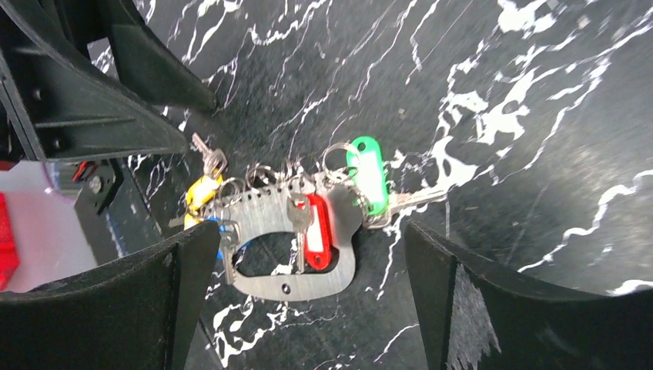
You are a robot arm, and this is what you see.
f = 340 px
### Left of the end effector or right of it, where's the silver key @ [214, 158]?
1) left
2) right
1

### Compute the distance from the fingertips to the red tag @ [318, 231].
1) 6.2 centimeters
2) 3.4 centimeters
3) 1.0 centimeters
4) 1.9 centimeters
1

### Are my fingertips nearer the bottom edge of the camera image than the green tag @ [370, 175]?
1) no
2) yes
2

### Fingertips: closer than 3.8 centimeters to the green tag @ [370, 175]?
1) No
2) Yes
1

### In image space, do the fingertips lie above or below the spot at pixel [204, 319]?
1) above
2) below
1

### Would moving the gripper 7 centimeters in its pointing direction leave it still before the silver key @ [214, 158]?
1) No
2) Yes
2

